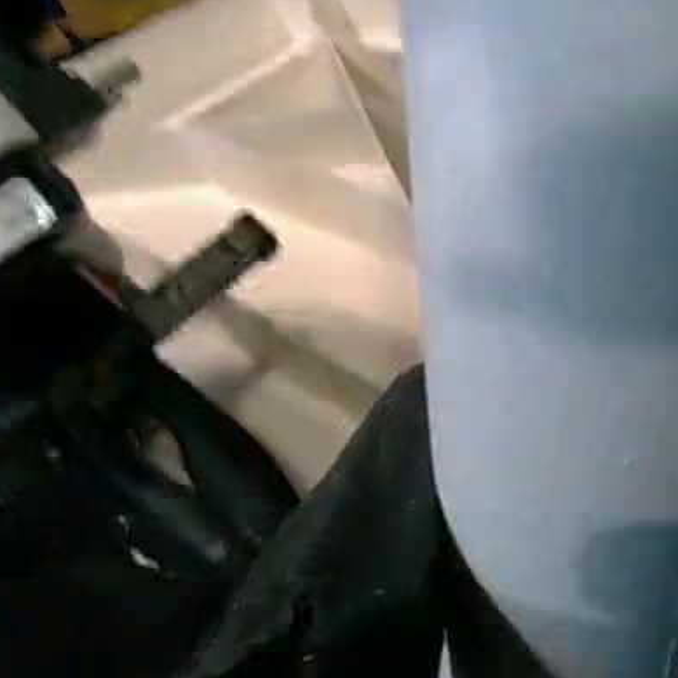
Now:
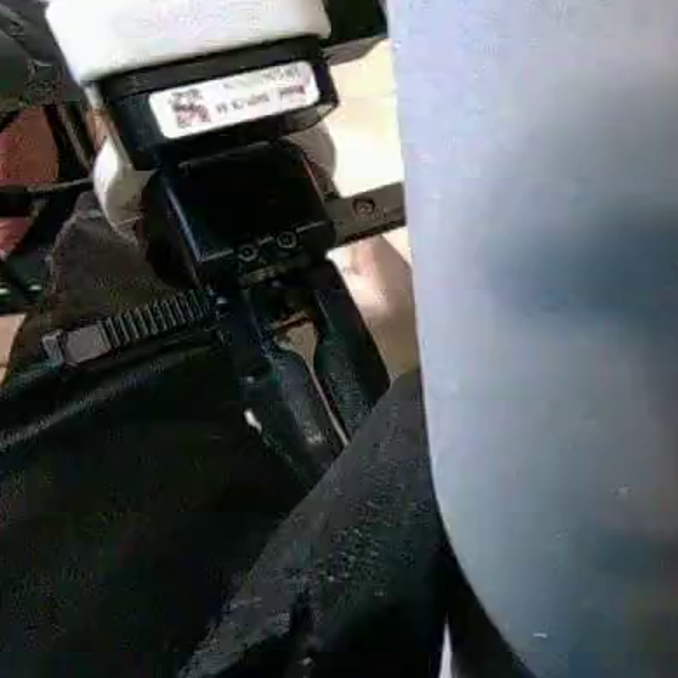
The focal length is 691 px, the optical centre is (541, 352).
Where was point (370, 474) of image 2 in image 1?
on the gripper
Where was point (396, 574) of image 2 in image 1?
on the gripper
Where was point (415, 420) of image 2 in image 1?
on the gripper
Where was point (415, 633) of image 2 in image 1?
on the gripper
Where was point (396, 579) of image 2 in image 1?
on the gripper
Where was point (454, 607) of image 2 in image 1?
on the gripper
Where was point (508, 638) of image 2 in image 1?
on the gripper
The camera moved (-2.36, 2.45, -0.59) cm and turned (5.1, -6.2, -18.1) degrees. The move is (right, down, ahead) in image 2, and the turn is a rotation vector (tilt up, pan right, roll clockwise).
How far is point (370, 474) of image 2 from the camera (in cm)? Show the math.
Same point in image 1: it moves with the camera, so can't triangulate
Estimated depth ≈ 7.0 cm
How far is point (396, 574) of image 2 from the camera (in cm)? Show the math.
Same point in image 1: it moves with the camera, so can't triangulate
Estimated depth ≈ 6.1 cm
